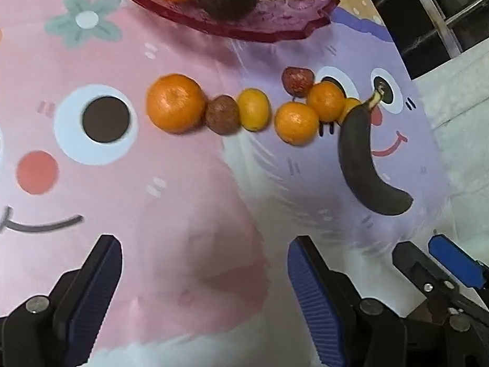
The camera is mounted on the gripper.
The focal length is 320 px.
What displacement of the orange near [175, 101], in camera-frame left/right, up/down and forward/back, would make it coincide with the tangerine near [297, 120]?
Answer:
0.102 meters to the right; 0.010 meters down; 0.030 meters forward
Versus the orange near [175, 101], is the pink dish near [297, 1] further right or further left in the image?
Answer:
Right
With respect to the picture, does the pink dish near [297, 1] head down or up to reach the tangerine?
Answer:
Down
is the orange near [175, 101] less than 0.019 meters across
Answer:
Nope
